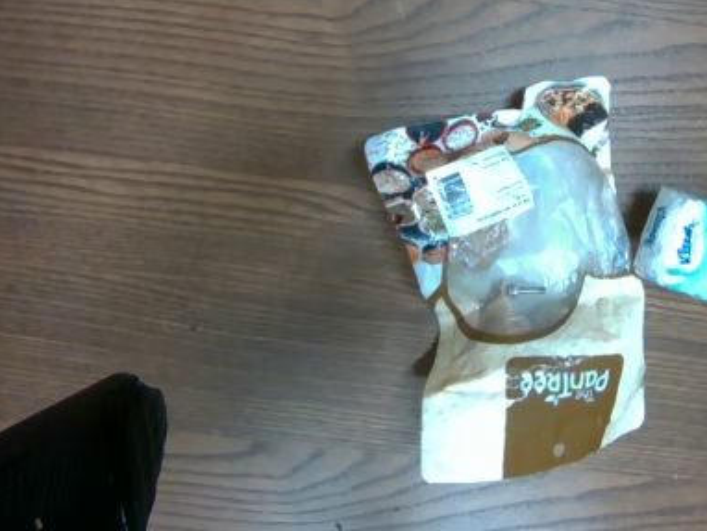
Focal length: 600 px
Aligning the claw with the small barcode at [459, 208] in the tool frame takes 0.4 inches to the right and 2.8 inches down.
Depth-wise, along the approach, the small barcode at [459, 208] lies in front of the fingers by 8.3 inches.
